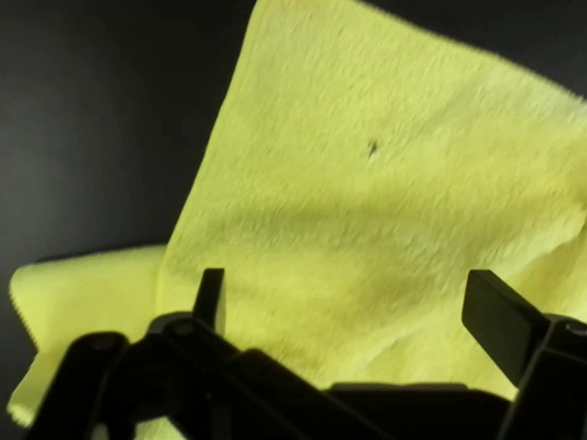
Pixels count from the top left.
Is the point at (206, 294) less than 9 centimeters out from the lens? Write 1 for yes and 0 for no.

0

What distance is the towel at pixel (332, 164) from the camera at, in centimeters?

22.3 centimeters.

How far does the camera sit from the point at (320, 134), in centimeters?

22.1 centimeters.

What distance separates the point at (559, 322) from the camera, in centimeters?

12.5 centimeters.

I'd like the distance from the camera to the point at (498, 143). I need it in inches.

8.7 inches.

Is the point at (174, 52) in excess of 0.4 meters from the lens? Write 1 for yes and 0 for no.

0

